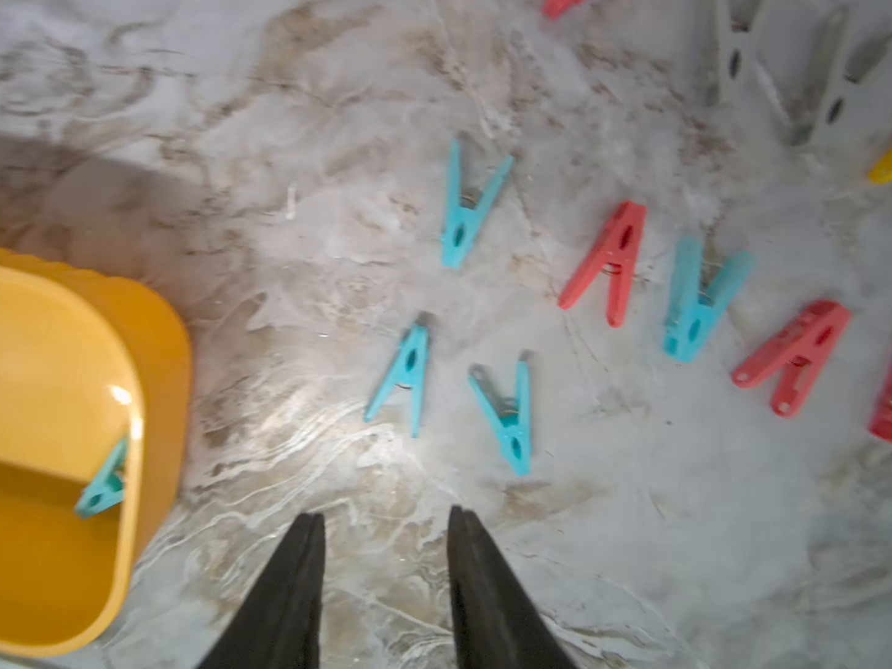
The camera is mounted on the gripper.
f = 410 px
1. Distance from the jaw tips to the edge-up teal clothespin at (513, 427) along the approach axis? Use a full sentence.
The edge-up teal clothespin at (513, 427) lies ahead of the gripper tips, along the gripper axis, by 10.1cm.
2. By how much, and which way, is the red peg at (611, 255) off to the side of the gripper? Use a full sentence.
To be in line with the red peg at (611, 255), the fingertips should slide 10.5cm to the right.
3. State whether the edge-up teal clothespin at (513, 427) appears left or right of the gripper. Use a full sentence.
Horizontally, the edge-up teal clothespin at (513, 427) is offset from the gripper to the right.
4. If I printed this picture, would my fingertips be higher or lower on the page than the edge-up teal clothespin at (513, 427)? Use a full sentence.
The fingertips are lower in the picture.
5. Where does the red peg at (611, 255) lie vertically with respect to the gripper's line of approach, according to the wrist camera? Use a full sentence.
The vertical component of the red peg at (611, 255)'s offset from the gripper axis, in the wrist image, is 1.7cm up.
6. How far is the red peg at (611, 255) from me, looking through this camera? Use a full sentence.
The range from the camera to the red peg at (611, 255) is 19.7cm.
